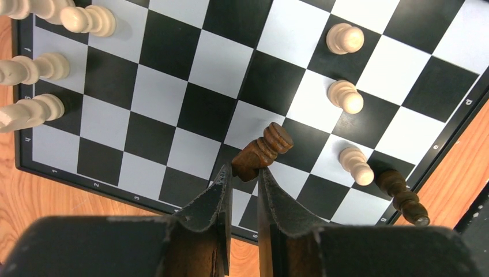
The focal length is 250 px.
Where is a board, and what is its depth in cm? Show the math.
Location: (207, 68)
Edge pixels: (68, 112), (473, 112)
Size in the image = 473 - 68 = 405 px
Actual size ~ 26.0 cm
Distance from the camera = focal length * actual size / size in the image = 250 * 26.0 / 405 = 16.0 cm
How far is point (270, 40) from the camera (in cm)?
14.2
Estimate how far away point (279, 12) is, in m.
0.14
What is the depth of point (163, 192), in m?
0.19
